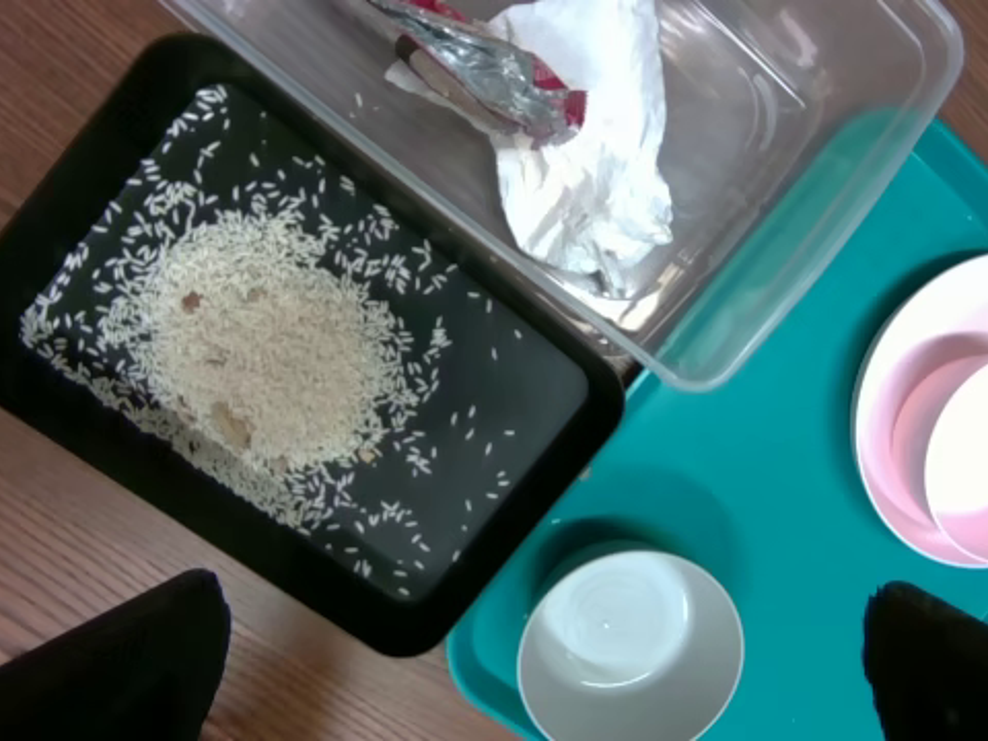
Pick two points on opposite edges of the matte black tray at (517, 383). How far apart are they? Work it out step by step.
Actual span ≈ 29.5 cm
Edges: (48, 177), (514, 546)
Span in pixels = √((514 - 48)² + (546 - 177)²) = 594 px
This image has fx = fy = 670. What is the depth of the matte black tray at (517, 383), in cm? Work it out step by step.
Depth = focal length · actual span / span in pixels = 670 · 29.5 / 594 = 33.3 cm
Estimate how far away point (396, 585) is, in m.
0.37
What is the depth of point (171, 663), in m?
0.08
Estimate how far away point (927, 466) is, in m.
0.35
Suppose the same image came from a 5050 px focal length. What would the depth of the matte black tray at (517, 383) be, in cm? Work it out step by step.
Depth = focal length · actual span / span in pixels = 5050 · 29.5 / 594 = 250.8 cm
